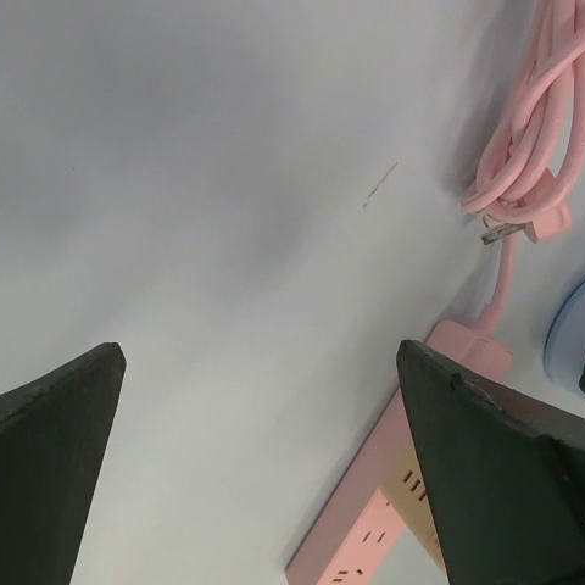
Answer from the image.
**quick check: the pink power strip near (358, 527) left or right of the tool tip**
I'd say right.

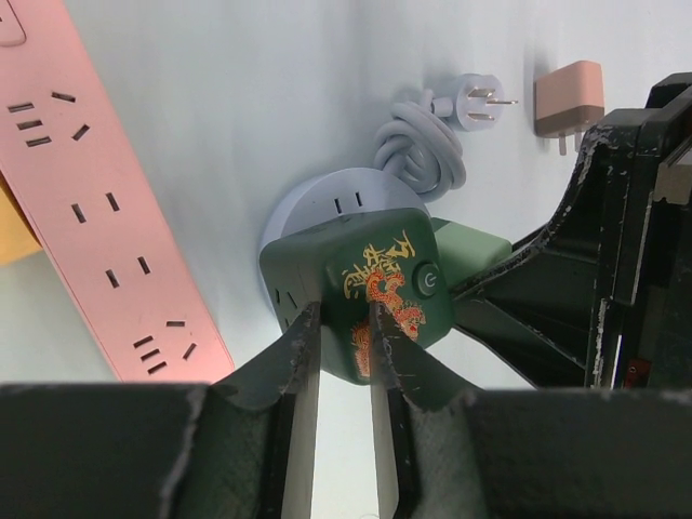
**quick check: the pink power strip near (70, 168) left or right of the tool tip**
I'd say left.

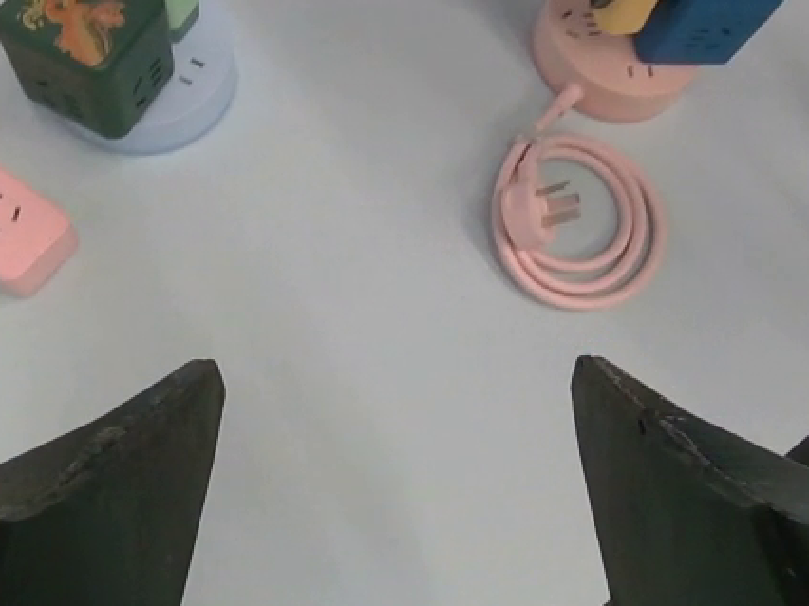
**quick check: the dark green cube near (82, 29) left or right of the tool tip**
I'd say left.

